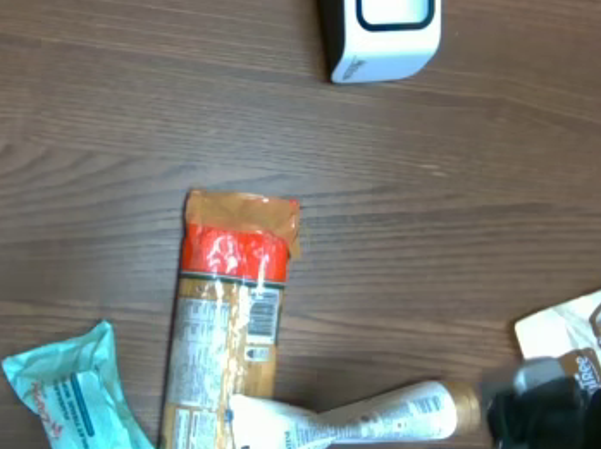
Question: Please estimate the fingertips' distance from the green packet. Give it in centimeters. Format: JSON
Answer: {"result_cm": 35}

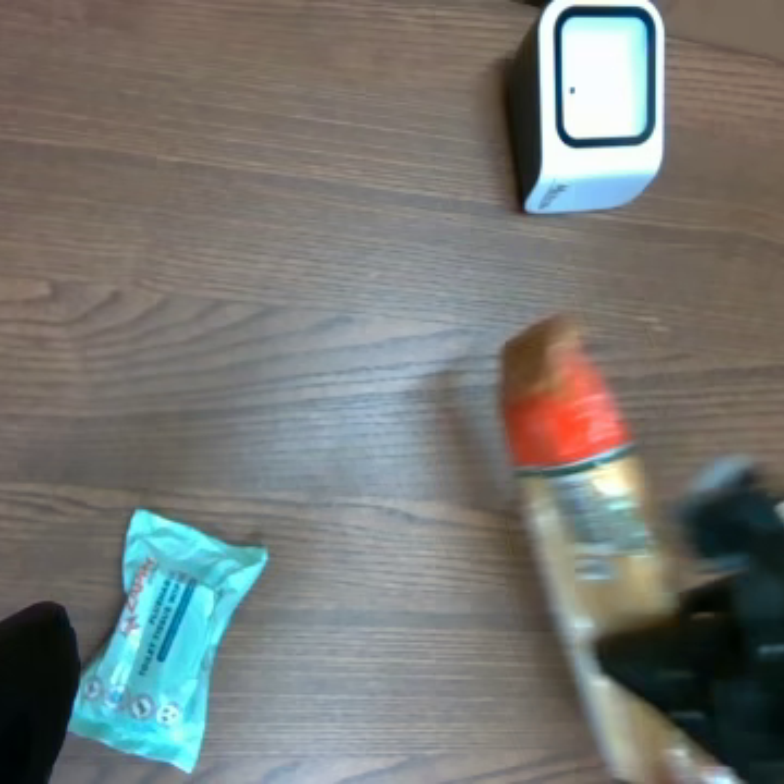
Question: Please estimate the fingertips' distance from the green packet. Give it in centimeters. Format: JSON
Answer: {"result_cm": 36}

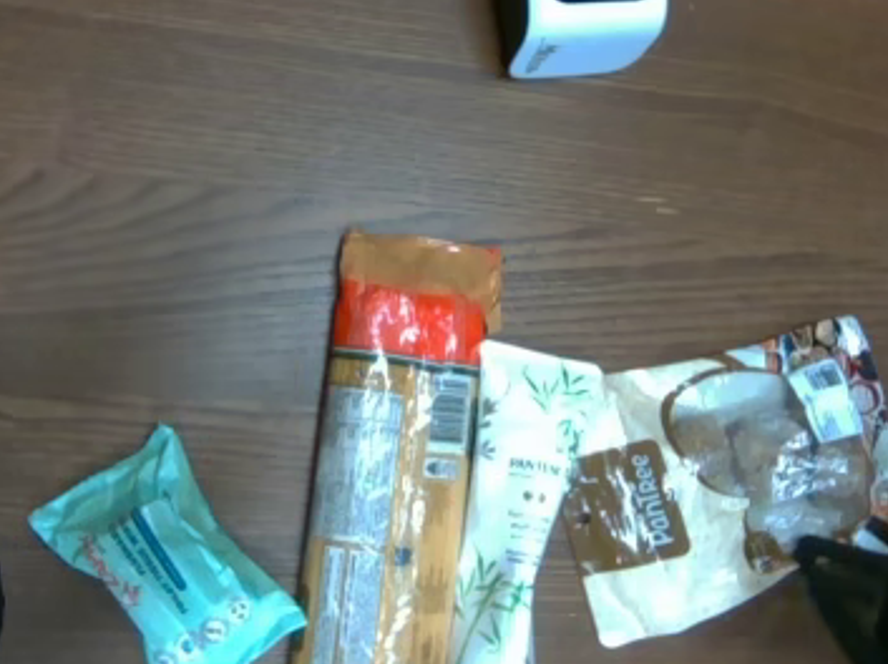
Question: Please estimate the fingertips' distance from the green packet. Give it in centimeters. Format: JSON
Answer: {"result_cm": 35}

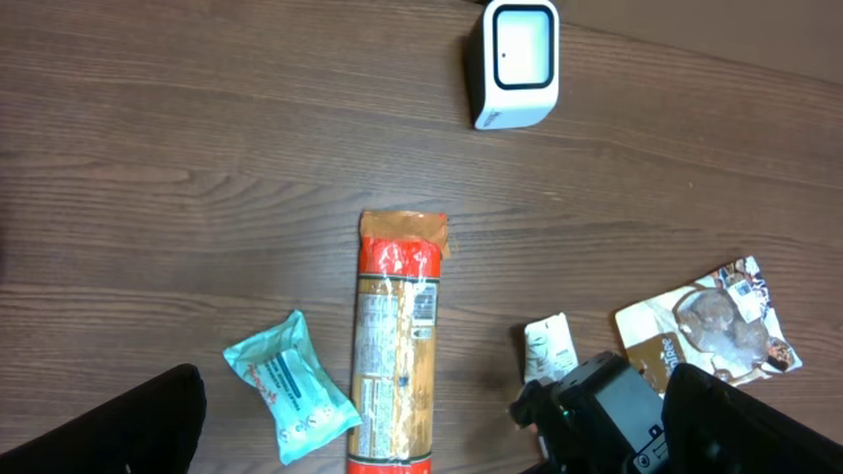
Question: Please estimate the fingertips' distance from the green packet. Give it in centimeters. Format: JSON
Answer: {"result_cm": 35}

